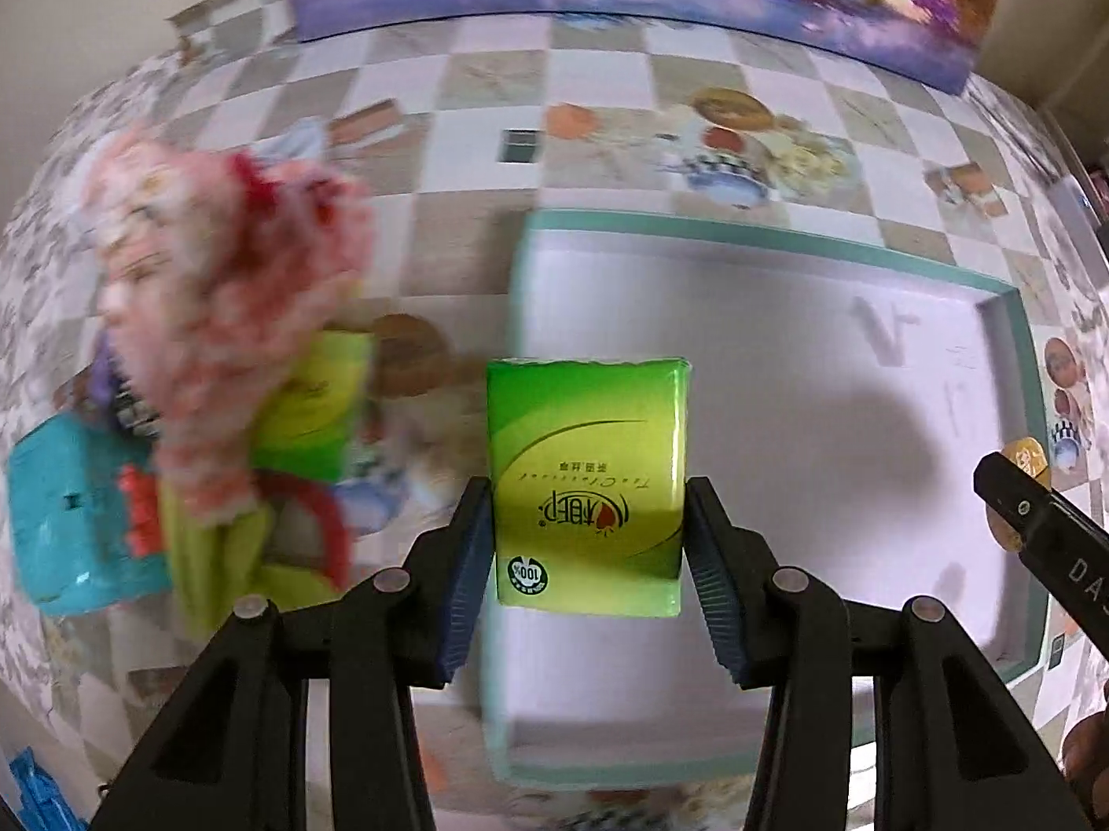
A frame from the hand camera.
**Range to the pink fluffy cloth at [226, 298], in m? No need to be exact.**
0.13

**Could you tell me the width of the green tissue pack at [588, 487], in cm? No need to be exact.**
4

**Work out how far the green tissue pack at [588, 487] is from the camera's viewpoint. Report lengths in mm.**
105

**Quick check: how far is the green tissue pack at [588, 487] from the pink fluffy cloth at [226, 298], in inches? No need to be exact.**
6

